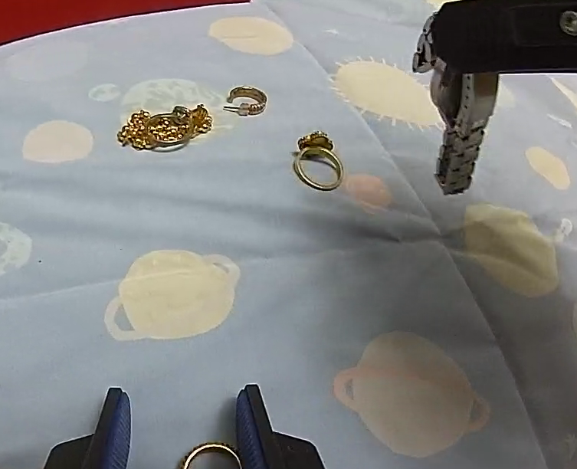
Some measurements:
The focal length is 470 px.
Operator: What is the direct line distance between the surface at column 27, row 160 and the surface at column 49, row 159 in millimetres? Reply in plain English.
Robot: I get 9 mm.
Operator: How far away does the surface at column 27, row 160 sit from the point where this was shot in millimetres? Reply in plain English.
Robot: The surface at column 27, row 160 sits about 165 mm away.
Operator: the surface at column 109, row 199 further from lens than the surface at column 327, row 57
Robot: No
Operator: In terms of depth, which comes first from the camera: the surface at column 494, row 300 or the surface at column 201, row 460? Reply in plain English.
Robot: The surface at column 201, row 460, by the look of it.
